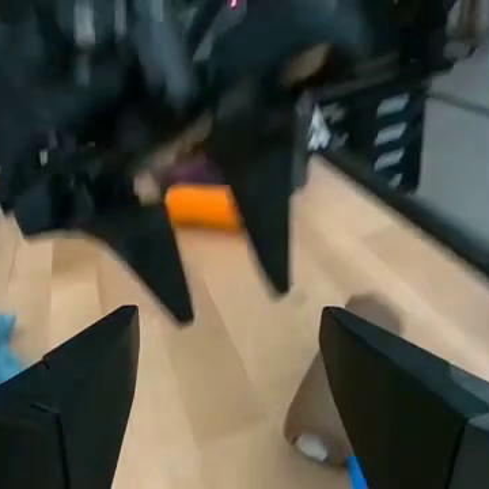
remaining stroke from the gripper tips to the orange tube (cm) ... 39
